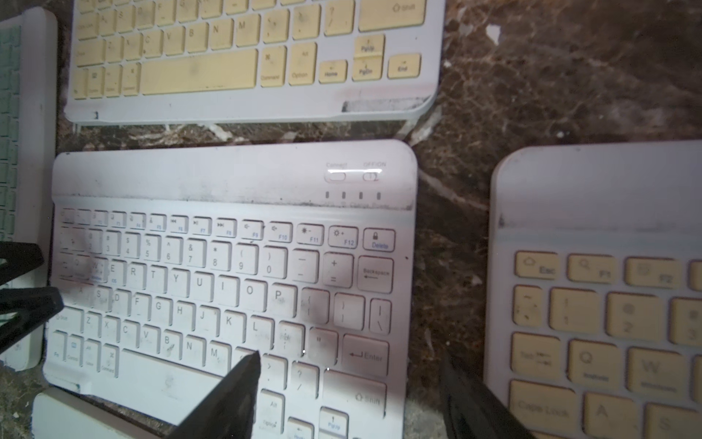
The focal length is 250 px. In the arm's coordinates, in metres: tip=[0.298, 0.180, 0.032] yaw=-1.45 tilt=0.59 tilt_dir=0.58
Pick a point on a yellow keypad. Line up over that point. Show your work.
Yellow keypad: at (593, 269)
Where the gripper would land: (361, 345)
Error right in the picture ≈ 0.087 m
Error up in the picture ≈ 0.037 m
Picture right, in the arm's axes = (cos(yaw), sin(yaw)) = (cos(-1.45), sin(-1.45)) = (0.121, -0.993)
Picture up, in the arm's axes = (-sin(yaw), cos(yaw)) = (0.993, 0.121)
Move = error right × picture right + error up × picture up = 0.087 × (0.121, -0.993) + 0.037 × (0.993, 0.121) = (0.047, -0.082) m
Goal = tip + move = (0.298, 0.180) + (0.047, -0.082) = (0.345, 0.098) m
Distance to move = √(0.047² + (-0.082)²) = 0.095 m
Lined up before the move (within 0.02 m)? 0.095 ≥ 0.02, so no
